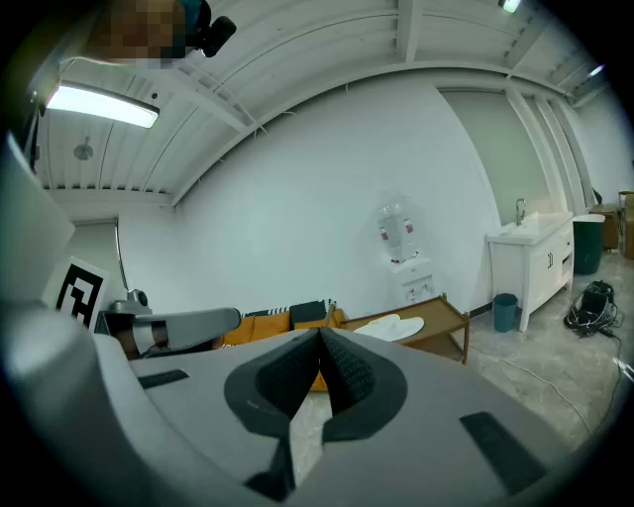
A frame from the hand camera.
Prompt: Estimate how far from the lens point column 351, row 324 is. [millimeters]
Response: The camera is 858 mm from point column 351, row 324.

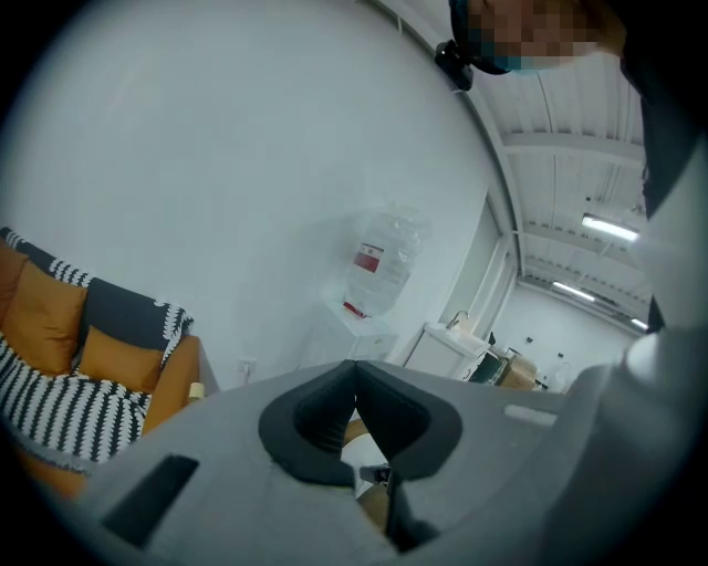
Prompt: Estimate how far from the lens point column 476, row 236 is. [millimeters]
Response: The camera is 1863 mm from point column 476, row 236.

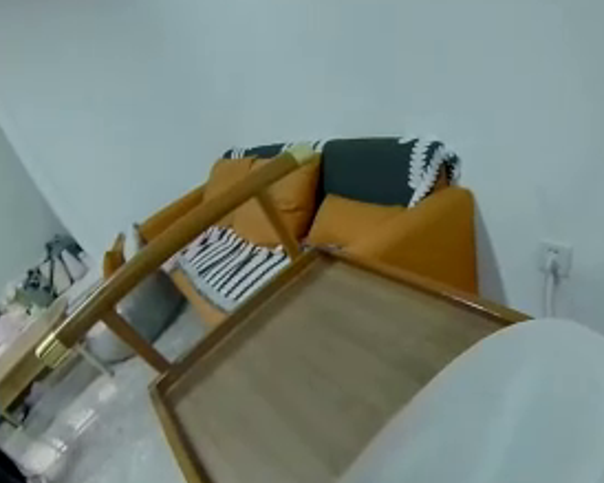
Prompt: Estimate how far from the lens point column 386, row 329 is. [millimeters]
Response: The camera is 308 mm from point column 386, row 329.

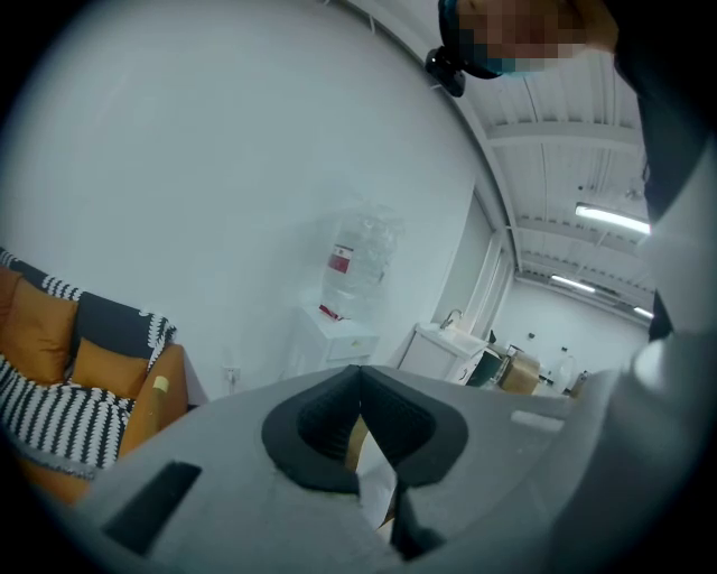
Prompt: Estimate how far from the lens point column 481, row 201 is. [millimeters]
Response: The camera is 2024 mm from point column 481, row 201.

